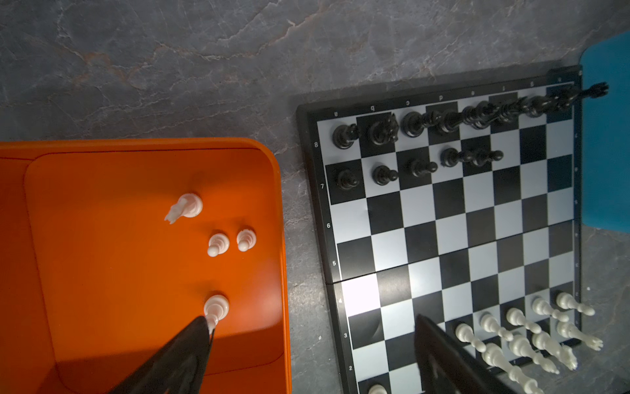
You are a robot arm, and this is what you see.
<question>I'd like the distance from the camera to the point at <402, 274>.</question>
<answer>20.2 centimetres</answer>
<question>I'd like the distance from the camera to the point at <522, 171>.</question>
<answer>21.2 centimetres</answer>
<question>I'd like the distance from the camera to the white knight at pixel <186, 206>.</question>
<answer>15.6 centimetres</answer>
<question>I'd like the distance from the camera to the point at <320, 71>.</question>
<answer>18.8 centimetres</answer>
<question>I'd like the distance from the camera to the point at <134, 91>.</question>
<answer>16.7 centimetres</answer>
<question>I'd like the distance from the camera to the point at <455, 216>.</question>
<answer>20.5 centimetres</answer>
